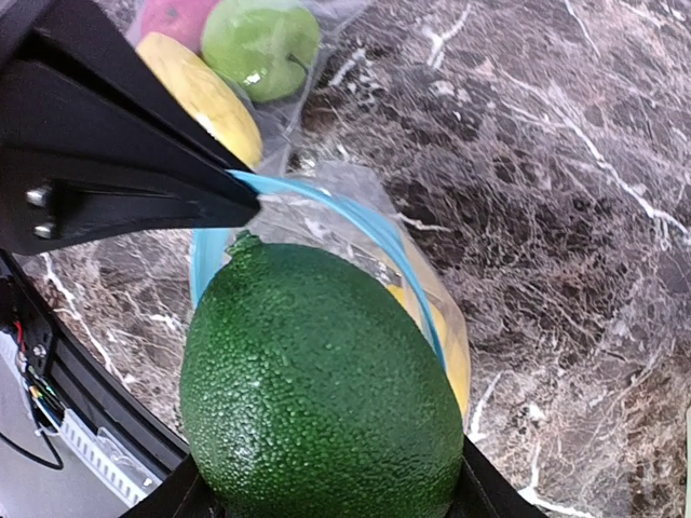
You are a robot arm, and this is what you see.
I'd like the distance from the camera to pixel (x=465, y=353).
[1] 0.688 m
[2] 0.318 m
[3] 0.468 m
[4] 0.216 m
4

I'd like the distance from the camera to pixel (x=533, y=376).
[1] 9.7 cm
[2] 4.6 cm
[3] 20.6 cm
3

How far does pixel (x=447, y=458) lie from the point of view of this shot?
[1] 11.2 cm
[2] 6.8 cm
2

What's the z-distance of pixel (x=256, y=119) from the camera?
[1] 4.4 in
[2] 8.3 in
2

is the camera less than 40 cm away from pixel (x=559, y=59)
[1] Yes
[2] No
1

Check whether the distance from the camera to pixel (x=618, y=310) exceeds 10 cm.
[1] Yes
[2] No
1

